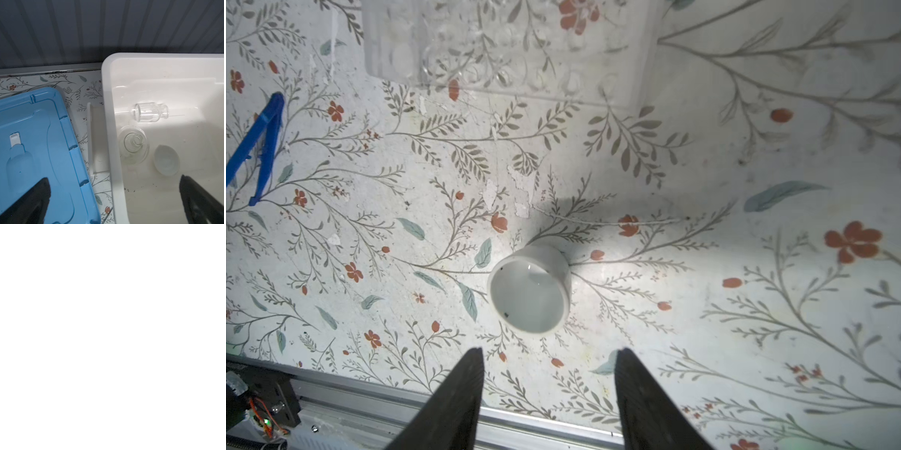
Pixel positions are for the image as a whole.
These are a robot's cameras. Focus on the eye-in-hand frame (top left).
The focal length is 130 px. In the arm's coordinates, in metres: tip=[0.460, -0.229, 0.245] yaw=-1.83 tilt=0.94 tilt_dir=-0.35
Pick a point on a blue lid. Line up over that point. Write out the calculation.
Blue lid: at (7, 154)
Going straight down, the gripper lands at: (100, 182)
Error right in the picture ≈ -0.202 m
Error up in the picture ≈ 0.053 m
Picture right, in the arm's axes = (cos(yaw), sin(yaw)) = (cos(-1.83), sin(-1.83)) = (-0.256, -0.967)
Picture up, in the arm's axes = (-sin(yaw), cos(yaw)) = (0.967, -0.256)
Move = error right · picture right + error up · picture up = -0.202 · (-0.256, -0.967) + 0.053 · (0.967, -0.256) = (0.103, 0.182) m
New position = tip + move = (0.460, -0.229) + (0.103, 0.182) = (0.563, -0.047) m
Length of the move = √(0.103² + 0.182²) = 0.209 m
Lined up already (within 0.02 m)? 0.209 ≥ 0.02, so no
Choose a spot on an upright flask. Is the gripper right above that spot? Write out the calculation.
Upright flask: at (134, 146)
Going straight down, the gripper lands at: (100, 182)
Error right in the picture ≈ 0.079 m
Error up in the picture ≈ 0.076 m
Picture right, in the arm's axes = (cos(yaw), sin(yaw)) = (cos(-1.83), sin(-1.83)) = (-0.256, -0.967)
Picture up, in the arm's axes = (-sin(yaw), cos(yaw)) = (0.967, -0.256)
Move = error right · picture right + error up · picture up = 0.079 · (-0.256, -0.967) + 0.076 · (0.967, -0.256) = (0.053, -0.096) m
New position = tip + move = (0.460, -0.229) + (0.053, -0.096) = (0.513, -0.325) m
Length of the move = √(0.053² + (-0.096)²) = 0.110 m
Lined up (within 0.02 m)? 0.110 ≥ 0.02, so no
